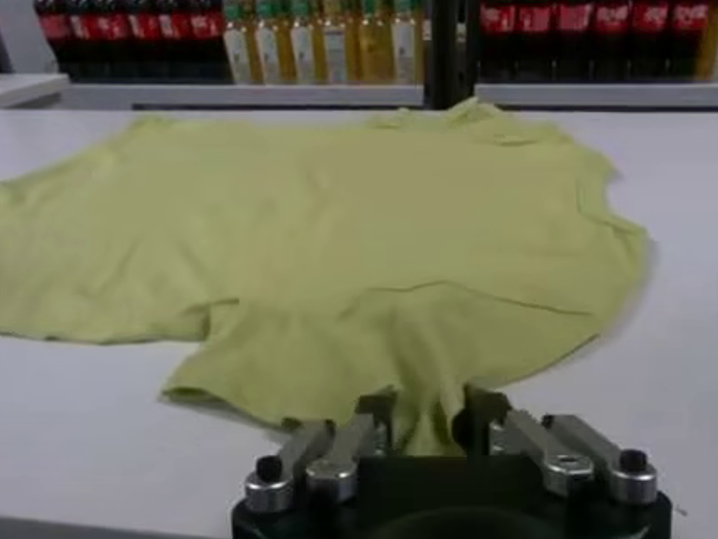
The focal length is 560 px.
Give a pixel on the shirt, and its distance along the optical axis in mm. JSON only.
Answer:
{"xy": [315, 226], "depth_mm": 416}

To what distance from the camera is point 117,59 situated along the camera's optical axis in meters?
1.314

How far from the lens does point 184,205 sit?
1.539ft

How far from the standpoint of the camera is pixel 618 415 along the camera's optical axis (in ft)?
0.754

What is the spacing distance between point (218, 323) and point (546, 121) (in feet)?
1.458

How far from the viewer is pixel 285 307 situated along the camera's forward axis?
31.3 centimetres

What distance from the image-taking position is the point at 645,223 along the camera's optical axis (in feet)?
1.269

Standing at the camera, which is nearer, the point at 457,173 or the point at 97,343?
the point at 97,343

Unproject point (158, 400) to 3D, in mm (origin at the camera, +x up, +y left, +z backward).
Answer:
(-60, 91, -262)

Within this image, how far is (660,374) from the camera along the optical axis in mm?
250

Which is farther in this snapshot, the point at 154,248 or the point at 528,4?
the point at 528,4

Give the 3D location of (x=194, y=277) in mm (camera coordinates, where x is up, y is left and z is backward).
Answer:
(-5, 102, -362)

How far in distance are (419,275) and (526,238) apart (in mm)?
88

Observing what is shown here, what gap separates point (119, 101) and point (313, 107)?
17.92 inches

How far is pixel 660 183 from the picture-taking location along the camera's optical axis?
0.445 metres

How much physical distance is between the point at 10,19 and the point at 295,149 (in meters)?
1.921

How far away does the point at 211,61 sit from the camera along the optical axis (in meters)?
1.267

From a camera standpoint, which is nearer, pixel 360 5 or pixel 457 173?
pixel 457 173
